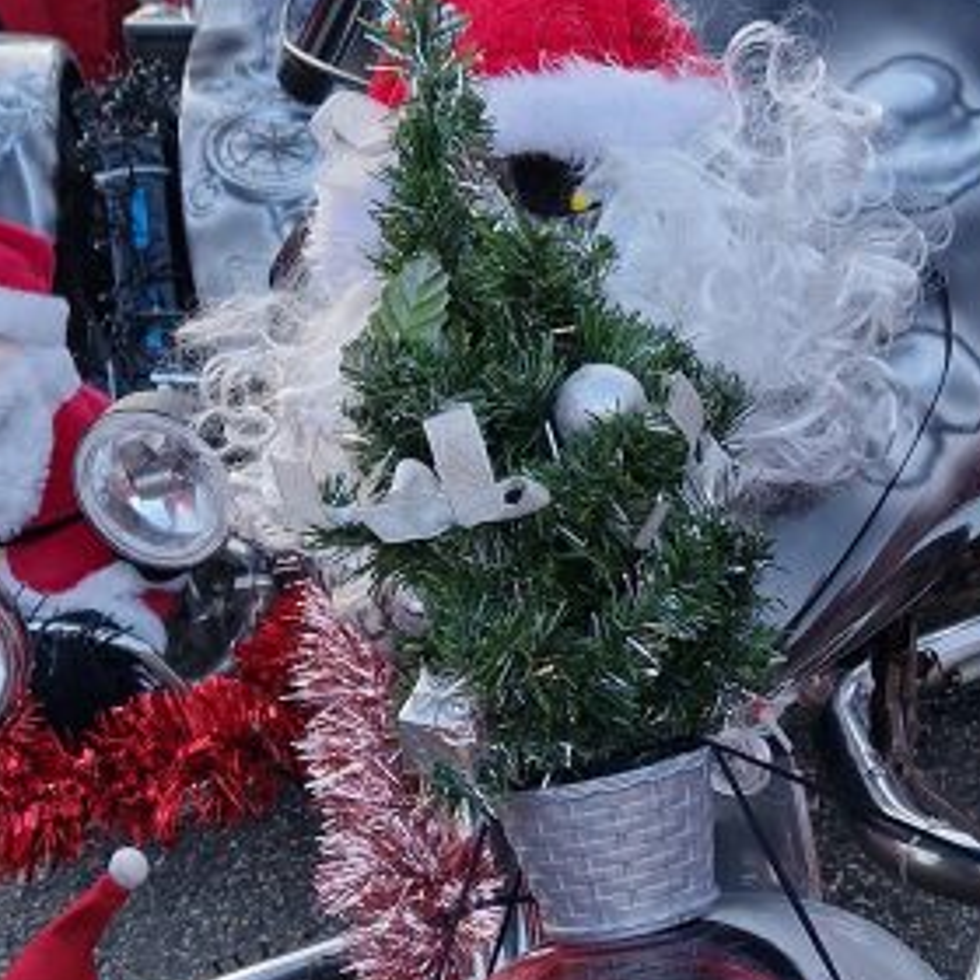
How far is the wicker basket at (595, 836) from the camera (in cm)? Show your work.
Opposite edges: (505, 844), (716, 793)
Actual size ≈ 11.8 cm
Size in pixels = √((716 - 505)² + (844 - 793)²) = 217 px
Focal length ≈ 2260 px
Distance from the camera = focal length · actual size / size in pixels = 2260 · 11.8 / 217 = 122.9 cm
